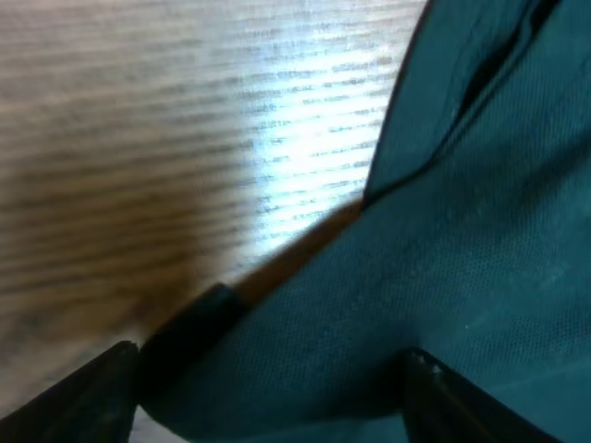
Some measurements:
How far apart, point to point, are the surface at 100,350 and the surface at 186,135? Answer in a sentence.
The actual distance between the surface at 100,350 and the surface at 186,135 is close to 2.5 inches.
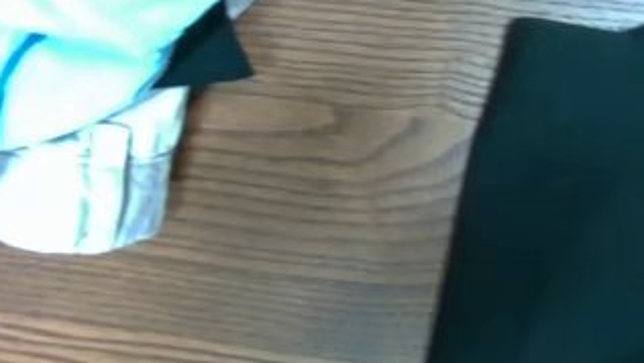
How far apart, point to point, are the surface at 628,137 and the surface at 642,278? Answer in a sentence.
The actual distance between the surface at 628,137 and the surface at 642,278 is close to 2.5 inches.
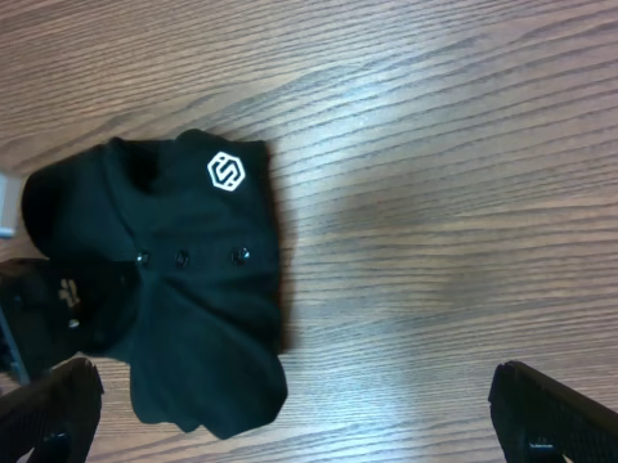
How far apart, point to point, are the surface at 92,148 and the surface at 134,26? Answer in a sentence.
The actual distance between the surface at 92,148 and the surface at 134,26 is close to 3.9 inches.
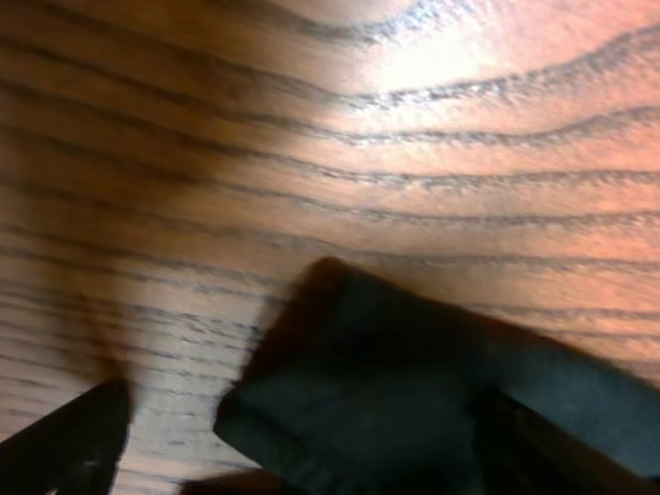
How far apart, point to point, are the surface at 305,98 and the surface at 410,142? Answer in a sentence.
The actual distance between the surface at 305,98 and the surface at 410,142 is close to 0.8 inches.
